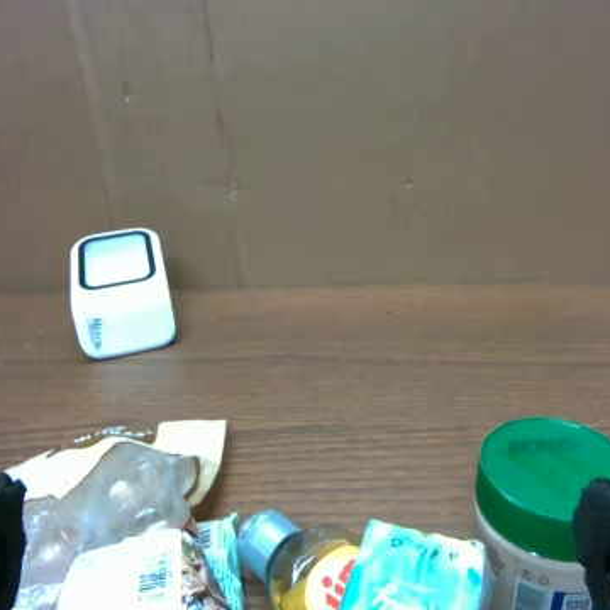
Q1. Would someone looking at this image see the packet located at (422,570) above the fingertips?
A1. no

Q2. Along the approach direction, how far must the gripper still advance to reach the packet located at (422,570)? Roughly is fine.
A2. 8 centimeters

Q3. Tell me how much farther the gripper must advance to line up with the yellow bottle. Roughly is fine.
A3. 11 centimeters

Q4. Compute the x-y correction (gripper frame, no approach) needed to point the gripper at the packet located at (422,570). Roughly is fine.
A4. right by 4 centimeters and down by 11 centimeters

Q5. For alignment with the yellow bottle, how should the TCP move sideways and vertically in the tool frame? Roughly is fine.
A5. left by 1 centimeter / down by 15 centimeters

